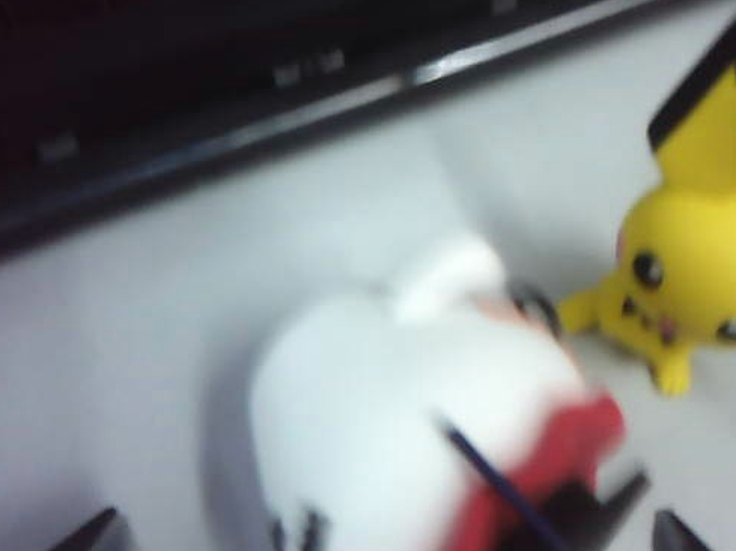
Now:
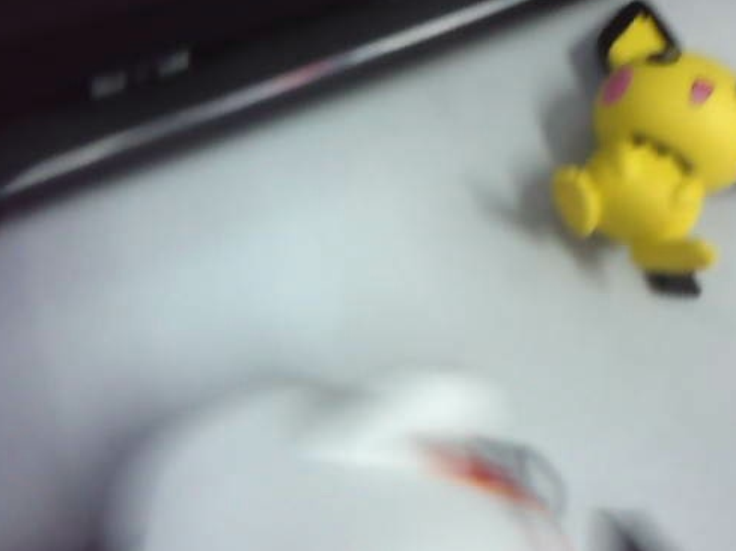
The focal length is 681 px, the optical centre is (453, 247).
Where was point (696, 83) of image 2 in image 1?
moved
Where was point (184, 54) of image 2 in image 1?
[339, 54]
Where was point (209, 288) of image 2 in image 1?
[347, 242]
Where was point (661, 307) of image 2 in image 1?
hidden
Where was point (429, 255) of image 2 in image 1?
[521, 224]
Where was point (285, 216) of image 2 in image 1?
[404, 189]
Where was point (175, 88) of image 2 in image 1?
[332, 79]
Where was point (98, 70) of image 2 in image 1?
[280, 63]
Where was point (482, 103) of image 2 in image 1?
[561, 105]
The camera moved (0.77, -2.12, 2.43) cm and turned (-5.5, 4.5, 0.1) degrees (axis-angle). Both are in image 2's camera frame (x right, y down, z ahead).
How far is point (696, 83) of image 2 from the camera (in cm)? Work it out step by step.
Match in image 1: it moved, so can't triangulate
Depth by eye ≈ 12.4 cm
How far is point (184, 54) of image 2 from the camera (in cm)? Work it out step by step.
Match in image 1: (339, 54)
Lens distortion: small
Corrected for the turn = (339, 54) rotated by (5.5, -4.5, -0.1) degrees = (278, -23)
Disparity in x = 278 − 184 = 94 px
Pixels from centre = 278 − 453 = -175 px
Depth = (focal length × move right − pixels from centre × move ahead) / disparity = (681 × 0.77 − (-175) × 2.43) / 94 = (524.37 − (-425.25)) / 94 = 949.62 / 94 = 10.1 cm
